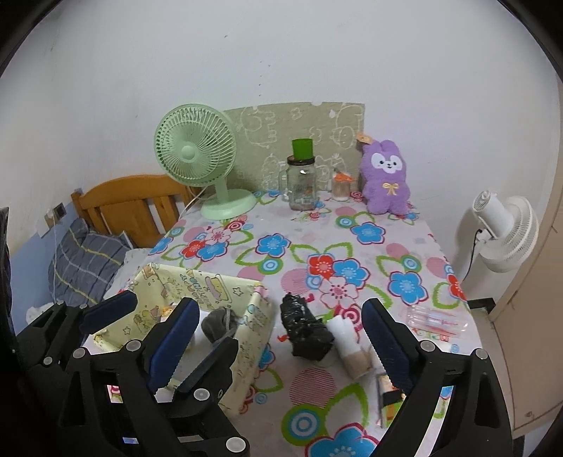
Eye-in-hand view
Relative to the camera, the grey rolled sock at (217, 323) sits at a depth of 25.2cm.
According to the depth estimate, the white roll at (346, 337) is 25.9cm from the camera.
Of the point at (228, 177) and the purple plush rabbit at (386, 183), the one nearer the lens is the purple plush rabbit at (386, 183).
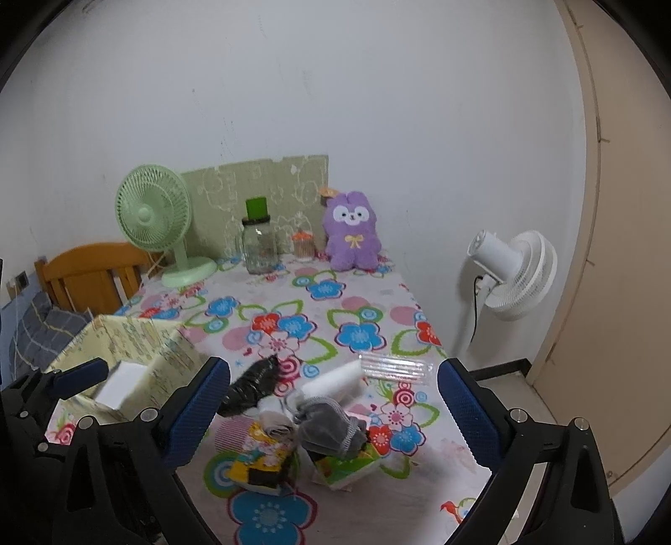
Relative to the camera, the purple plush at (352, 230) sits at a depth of 61.5cm.
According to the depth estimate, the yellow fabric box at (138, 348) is 29.7cm from the camera.
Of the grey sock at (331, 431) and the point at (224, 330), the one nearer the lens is the grey sock at (331, 431).
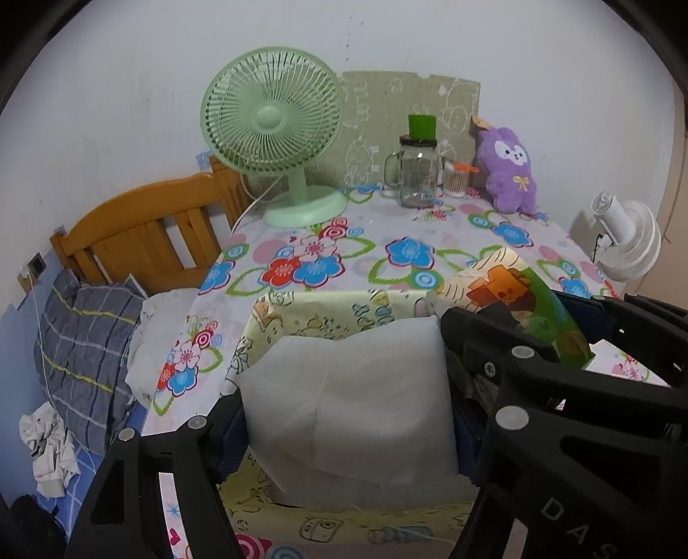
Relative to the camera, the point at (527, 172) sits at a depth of 43.3cm.
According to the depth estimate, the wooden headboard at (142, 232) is 59.7cm from the camera.
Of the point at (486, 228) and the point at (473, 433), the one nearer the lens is the point at (473, 433).
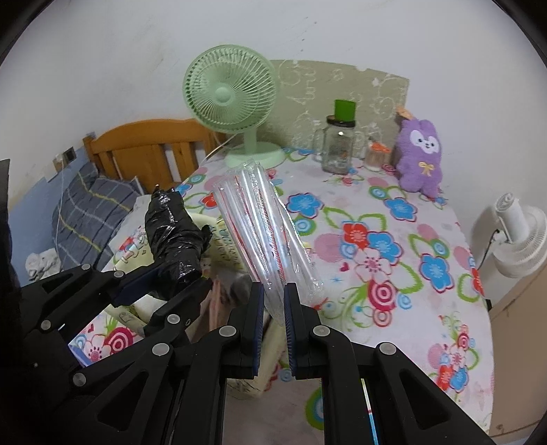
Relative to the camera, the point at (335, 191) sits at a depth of 46.2cm.
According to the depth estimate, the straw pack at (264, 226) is 13.8cm from the camera.
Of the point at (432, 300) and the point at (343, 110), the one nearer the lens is the point at (432, 300).
